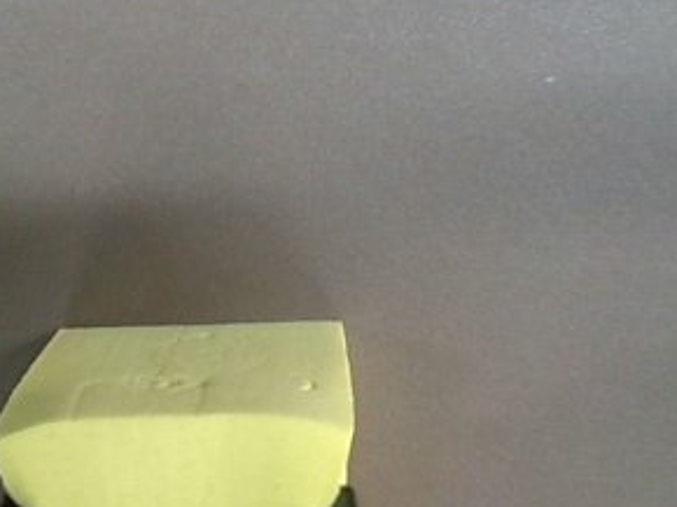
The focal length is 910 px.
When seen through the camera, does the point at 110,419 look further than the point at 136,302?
No

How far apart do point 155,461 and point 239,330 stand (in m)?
0.046

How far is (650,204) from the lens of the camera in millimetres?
198

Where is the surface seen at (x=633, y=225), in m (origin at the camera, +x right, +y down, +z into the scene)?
(0.062, -0.006, 0.199)

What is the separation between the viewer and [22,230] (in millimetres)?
191

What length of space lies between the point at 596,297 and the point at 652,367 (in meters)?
0.020

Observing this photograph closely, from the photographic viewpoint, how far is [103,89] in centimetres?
18.7

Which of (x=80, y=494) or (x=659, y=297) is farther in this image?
(x=659, y=297)

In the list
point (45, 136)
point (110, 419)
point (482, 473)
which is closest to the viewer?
point (110, 419)

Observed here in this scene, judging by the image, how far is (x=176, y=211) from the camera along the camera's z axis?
7.57 inches

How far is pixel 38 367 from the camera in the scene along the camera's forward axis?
0.163 meters

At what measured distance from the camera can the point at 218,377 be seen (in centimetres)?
15.7

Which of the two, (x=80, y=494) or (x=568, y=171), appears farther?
(x=568, y=171)

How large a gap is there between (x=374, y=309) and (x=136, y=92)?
0.069m

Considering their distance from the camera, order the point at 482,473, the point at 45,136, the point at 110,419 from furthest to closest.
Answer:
1. the point at 482,473
2. the point at 45,136
3. the point at 110,419

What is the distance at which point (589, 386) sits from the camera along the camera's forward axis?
0.674 ft

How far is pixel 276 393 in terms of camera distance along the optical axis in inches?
5.93

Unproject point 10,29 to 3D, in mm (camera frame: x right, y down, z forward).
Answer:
(-70, -48, 183)

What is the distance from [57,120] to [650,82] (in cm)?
12.5

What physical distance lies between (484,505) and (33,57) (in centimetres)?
14.0

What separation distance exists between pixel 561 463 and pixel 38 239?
0.125m

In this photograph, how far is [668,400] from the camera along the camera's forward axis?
20.7 cm

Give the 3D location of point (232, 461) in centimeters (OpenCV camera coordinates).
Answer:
(-1.7, 3.2, 14.2)
